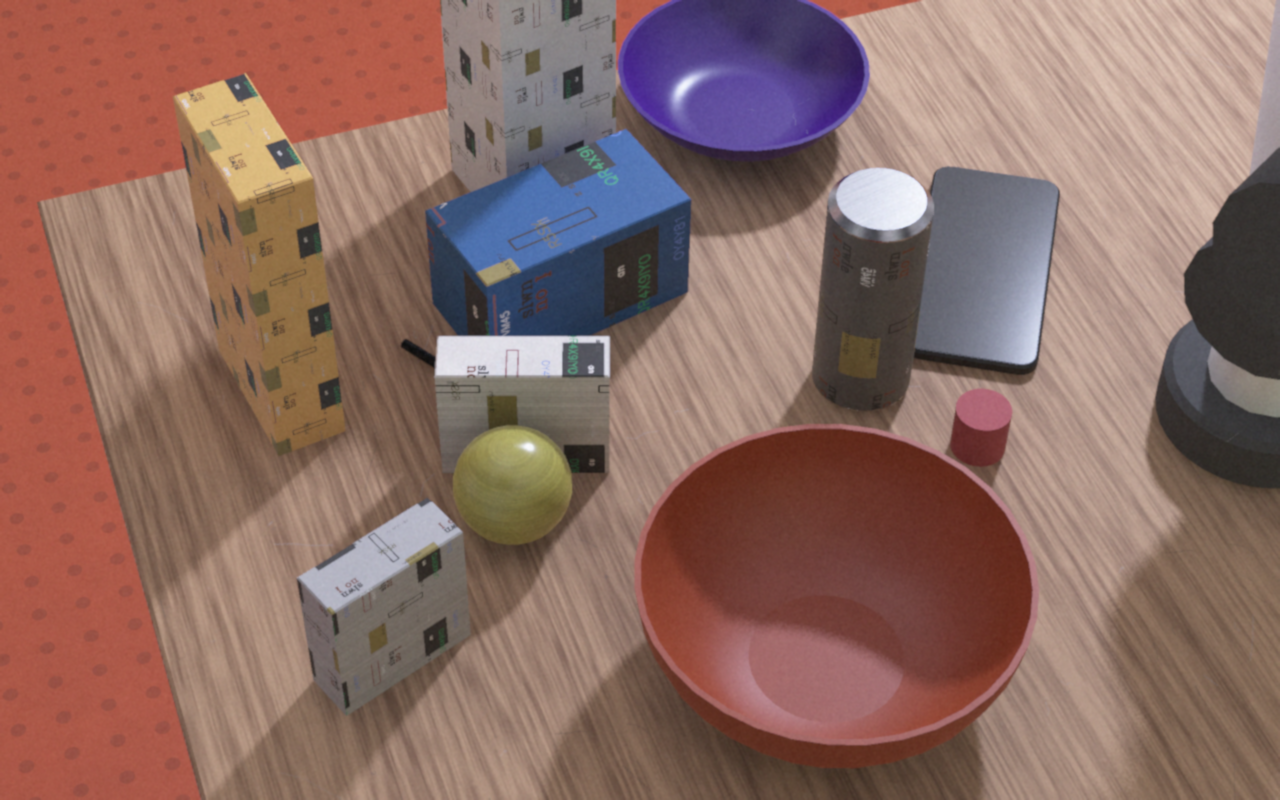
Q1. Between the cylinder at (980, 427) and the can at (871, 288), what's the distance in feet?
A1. About 0.3 feet.

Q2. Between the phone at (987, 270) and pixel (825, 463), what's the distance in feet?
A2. About 0.7 feet.

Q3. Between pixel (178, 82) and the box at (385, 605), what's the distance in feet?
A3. About 5.5 feet.

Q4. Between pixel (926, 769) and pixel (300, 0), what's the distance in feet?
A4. About 6.0 feet.

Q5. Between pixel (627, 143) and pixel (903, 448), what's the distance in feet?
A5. About 0.8 feet.

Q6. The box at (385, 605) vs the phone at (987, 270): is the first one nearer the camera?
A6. Yep.

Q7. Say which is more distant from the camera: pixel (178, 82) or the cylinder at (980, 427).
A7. Pixel (178, 82).

